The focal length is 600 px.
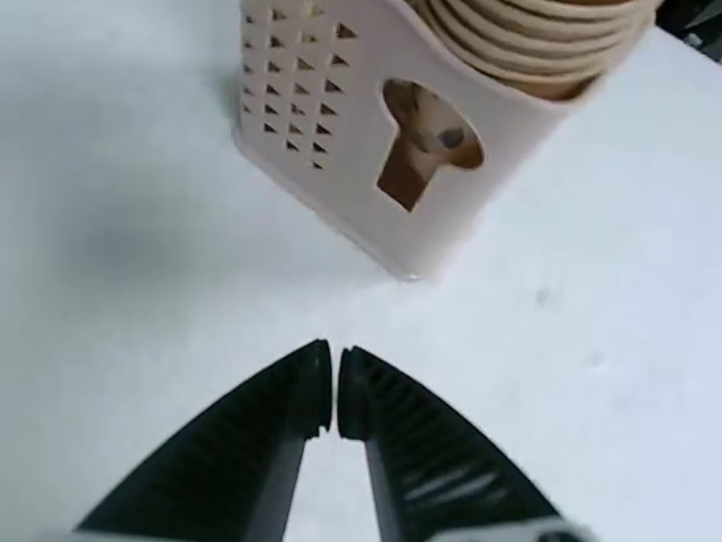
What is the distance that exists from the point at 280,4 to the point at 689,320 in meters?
0.294

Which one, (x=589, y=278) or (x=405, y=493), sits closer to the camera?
(x=405, y=493)

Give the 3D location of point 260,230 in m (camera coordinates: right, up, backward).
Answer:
(-0.055, 0.022, -0.330)

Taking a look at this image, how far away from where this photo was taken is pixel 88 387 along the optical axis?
0.922 ft

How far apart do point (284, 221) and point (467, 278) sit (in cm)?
10.9

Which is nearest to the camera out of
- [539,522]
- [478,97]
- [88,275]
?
[539,522]

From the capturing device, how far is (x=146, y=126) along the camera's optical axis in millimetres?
341

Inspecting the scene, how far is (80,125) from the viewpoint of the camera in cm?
33.3

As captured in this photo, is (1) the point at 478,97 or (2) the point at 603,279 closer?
(1) the point at 478,97

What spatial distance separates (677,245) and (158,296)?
315 mm

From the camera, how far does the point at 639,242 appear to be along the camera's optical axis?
1.248ft

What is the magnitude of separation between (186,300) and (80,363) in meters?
0.057

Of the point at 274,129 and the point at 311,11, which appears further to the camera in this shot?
the point at 274,129

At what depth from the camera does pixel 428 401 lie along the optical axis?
0.376 ft

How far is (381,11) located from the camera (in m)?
0.208

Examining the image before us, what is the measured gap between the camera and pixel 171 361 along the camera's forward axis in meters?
0.293

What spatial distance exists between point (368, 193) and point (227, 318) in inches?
3.79

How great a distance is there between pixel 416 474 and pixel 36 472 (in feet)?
0.767

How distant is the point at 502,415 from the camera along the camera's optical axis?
1.044 ft

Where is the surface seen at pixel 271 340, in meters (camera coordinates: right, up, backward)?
(-0.046, -0.036, -0.308)

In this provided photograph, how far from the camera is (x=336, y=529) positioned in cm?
28.0

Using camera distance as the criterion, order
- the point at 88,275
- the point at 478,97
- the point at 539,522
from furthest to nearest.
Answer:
the point at 88,275
the point at 478,97
the point at 539,522

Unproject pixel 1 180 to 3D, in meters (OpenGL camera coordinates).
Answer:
(-0.186, 0.047, -0.311)
